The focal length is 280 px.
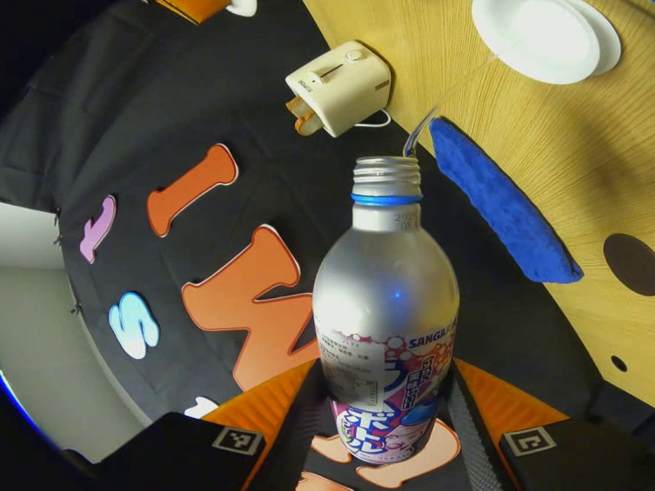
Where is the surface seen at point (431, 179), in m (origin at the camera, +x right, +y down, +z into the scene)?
(0.213, -0.161, 0.540)

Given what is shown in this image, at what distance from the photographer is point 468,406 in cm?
8.1

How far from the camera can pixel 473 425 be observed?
6.8 cm

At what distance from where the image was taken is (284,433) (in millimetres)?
78

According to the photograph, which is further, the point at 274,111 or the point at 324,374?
the point at 274,111

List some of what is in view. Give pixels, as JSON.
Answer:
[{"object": "silver water bottle", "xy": [385, 284]}, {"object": "round dark coaster", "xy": [633, 264]}, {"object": "cup", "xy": [483, 31]}]

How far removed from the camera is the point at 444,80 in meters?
0.281

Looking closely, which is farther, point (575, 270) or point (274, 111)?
point (274, 111)

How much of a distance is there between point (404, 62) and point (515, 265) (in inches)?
18.54

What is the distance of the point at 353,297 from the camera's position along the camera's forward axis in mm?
92

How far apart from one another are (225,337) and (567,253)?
0.687 meters

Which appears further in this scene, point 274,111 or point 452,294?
point 274,111

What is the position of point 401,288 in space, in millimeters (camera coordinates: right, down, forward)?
(24, 16, 89)

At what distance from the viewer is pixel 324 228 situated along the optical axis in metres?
0.562

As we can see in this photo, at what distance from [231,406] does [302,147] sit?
55.7cm

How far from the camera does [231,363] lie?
1.877 ft

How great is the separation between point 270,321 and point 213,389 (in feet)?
1.050

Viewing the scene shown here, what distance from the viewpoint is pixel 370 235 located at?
9.9 cm
